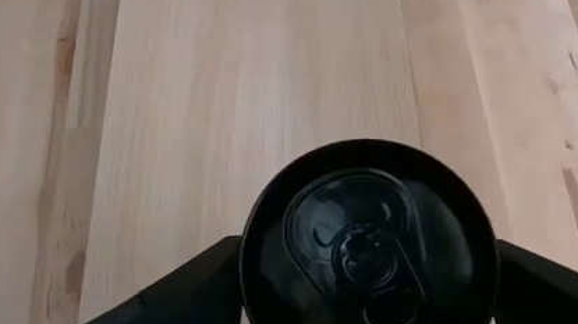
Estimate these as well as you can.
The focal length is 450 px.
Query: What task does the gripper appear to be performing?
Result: Grasping or holding a can
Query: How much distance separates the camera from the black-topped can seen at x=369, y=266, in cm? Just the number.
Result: 9.0
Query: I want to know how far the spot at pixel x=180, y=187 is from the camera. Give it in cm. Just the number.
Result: 27.5
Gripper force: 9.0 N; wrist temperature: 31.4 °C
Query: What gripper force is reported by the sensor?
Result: 9.0 N
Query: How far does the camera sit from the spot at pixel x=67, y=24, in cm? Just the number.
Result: 39.0
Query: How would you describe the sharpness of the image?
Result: The image is somewhat soft, with little fine detail visible.
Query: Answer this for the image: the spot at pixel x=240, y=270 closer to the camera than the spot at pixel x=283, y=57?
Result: yes
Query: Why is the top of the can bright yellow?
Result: The top of the can is not bright yellow; it is black.
